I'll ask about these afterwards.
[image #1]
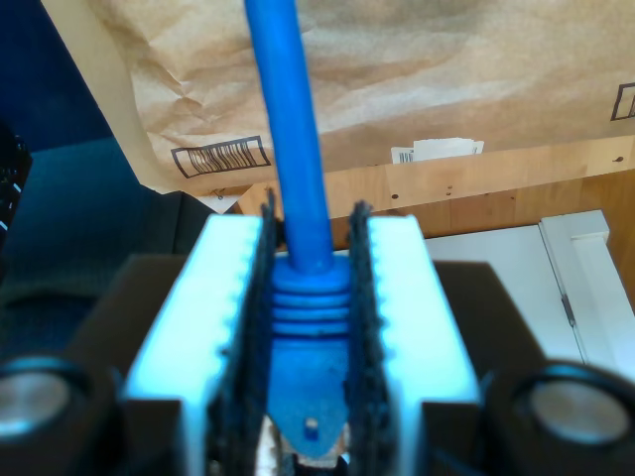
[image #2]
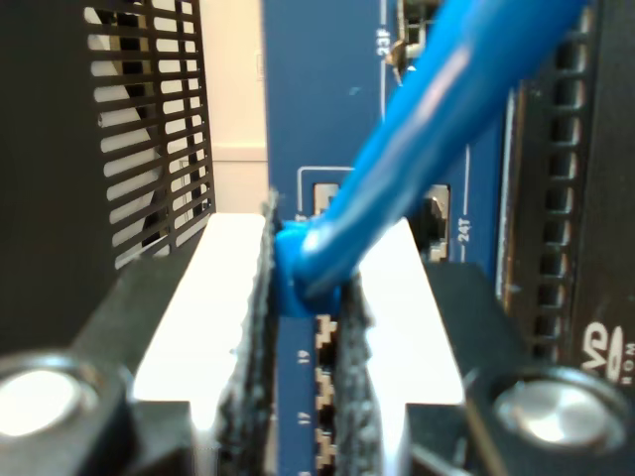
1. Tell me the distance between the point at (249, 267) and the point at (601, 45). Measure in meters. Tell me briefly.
Just about 0.07 m.
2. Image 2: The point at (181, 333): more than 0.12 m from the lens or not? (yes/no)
no
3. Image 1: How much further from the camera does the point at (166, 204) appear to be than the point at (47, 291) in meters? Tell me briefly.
Something like 0.17 m.
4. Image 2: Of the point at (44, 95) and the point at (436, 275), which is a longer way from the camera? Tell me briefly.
That's the point at (44, 95).
